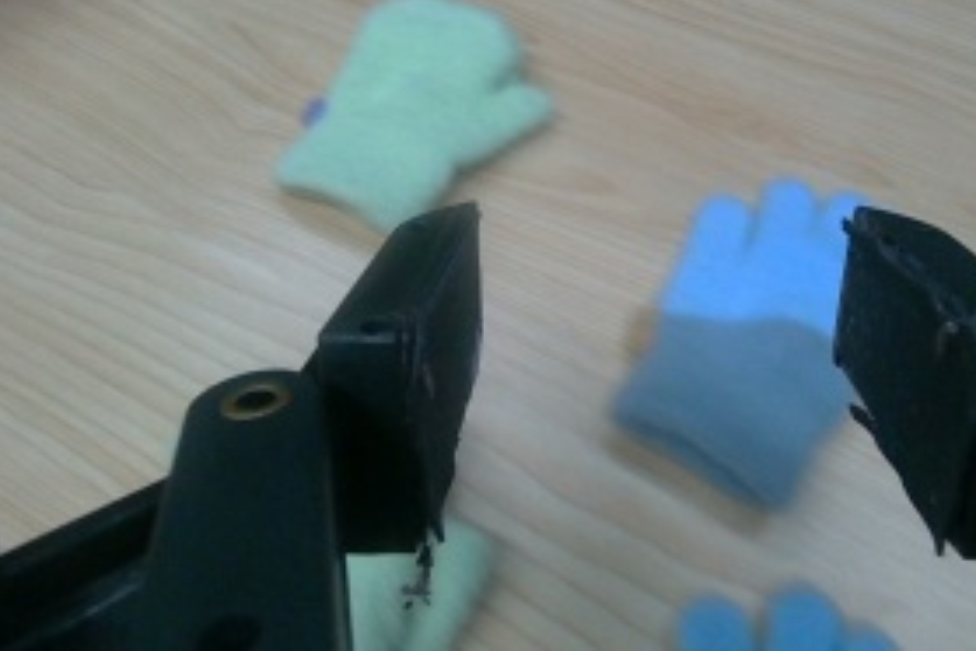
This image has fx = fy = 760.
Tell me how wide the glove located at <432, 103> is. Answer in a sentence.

My estimate is 10.6 cm.

